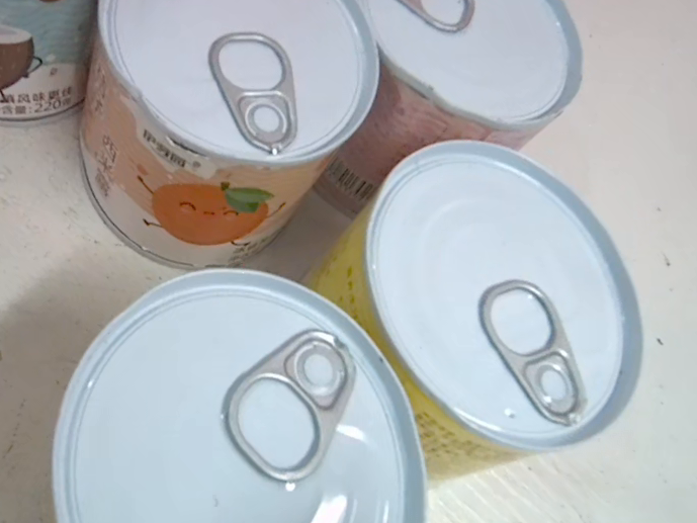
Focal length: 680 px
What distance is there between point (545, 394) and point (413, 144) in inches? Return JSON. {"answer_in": 3.0}
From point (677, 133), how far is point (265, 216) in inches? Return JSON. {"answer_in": 8.9}
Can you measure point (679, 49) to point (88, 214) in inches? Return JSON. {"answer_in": 11.8}
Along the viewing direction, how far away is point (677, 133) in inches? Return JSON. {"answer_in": 13.3}
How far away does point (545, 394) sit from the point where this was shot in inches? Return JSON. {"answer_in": 6.7}
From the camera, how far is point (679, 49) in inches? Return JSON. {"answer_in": 14.4}
